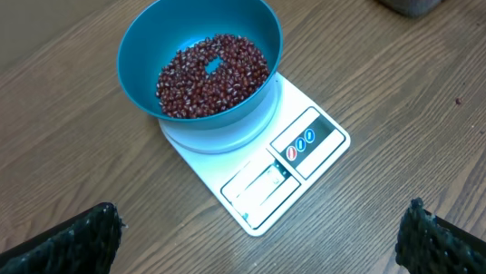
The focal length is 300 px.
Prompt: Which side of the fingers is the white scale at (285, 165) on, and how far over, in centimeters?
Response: Right 2.3 cm.

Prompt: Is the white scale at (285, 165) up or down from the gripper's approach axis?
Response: Down.

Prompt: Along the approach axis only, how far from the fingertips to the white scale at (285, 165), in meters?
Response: Roughly 0.191 m.

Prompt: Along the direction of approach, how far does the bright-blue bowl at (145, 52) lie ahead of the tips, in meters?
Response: Roughly 0.256 m.

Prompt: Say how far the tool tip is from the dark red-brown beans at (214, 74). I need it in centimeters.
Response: Roughly 26.7 cm.

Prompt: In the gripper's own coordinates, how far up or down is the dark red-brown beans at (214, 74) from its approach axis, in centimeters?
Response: Down 3.6 cm.

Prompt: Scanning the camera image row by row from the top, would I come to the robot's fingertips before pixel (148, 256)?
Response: Yes.

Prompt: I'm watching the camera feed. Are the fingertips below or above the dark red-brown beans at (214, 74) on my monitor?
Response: Below.

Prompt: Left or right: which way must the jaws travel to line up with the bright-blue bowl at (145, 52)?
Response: Left.

